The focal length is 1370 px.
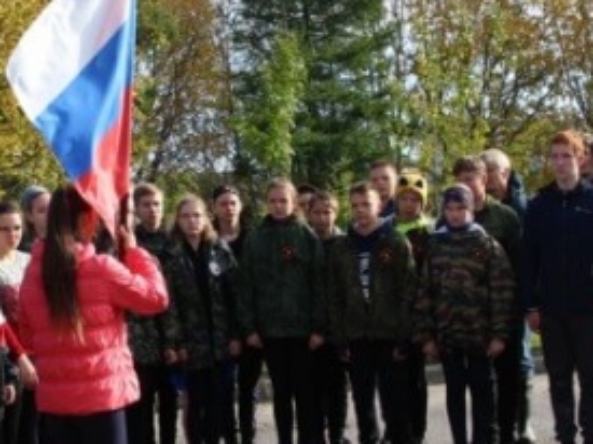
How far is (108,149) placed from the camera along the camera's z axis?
637 cm

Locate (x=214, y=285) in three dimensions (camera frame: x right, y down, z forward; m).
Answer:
(-0.63, 0.49, 10.53)

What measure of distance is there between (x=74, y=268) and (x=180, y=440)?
6.47 metres

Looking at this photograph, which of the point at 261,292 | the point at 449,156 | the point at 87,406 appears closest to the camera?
the point at 87,406

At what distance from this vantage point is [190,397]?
1057cm

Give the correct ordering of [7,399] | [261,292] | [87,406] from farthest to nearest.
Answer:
[261,292], [7,399], [87,406]

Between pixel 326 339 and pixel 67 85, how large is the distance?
457 cm

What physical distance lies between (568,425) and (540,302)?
89cm

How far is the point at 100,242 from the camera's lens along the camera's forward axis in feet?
23.1

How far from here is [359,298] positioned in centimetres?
1027

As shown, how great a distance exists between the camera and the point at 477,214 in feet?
35.2

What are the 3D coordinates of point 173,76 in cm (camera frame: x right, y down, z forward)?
(-430, -508, 4785)

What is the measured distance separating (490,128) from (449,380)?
32.2 m

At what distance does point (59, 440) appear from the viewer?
663cm

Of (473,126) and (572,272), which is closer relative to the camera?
(572,272)

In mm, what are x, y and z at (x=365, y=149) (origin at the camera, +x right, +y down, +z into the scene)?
(1995, -2106, 40590)

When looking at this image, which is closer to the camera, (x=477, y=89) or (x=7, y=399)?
(x=7, y=399)

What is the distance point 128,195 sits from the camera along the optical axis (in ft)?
21.0

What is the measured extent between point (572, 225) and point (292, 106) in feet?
84.6

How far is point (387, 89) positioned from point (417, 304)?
32.2m

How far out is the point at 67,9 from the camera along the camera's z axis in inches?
256

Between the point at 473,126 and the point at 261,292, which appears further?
the point at 473,126

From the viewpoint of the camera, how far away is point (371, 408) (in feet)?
34.1
